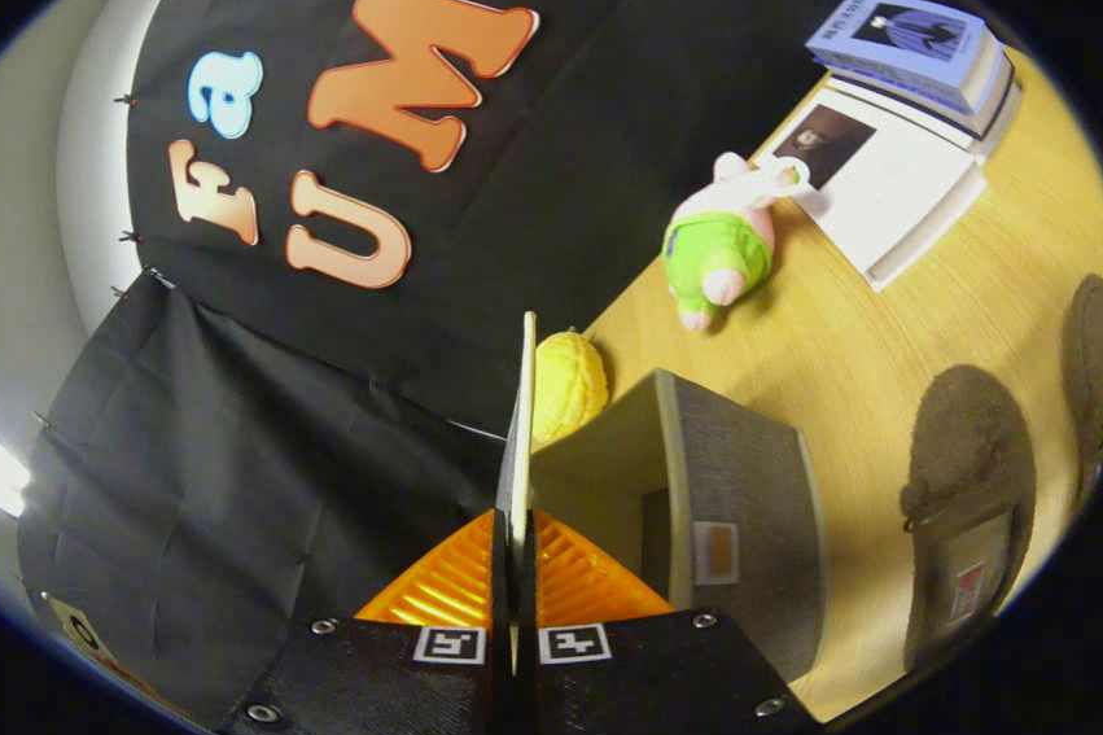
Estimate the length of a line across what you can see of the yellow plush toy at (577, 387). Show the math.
Real span ≈ 10.2 cm
Opposite edges: (535, 385), (606, 389)
Span in the image = √((606 - 535)² + (389 - 385)²) = 71 px
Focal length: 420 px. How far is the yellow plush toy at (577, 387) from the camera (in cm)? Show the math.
Depth = focal length × real span / span in the image = 420 × 10.2 / 71 = 60.3 cm
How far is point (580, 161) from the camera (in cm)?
64.5
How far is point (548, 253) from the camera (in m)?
0.797
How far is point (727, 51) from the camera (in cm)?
44.0
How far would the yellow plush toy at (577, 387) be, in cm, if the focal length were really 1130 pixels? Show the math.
Depth = focal length × real span / span in the image = 1130 × 10.2 / 71 = 162.3 cm
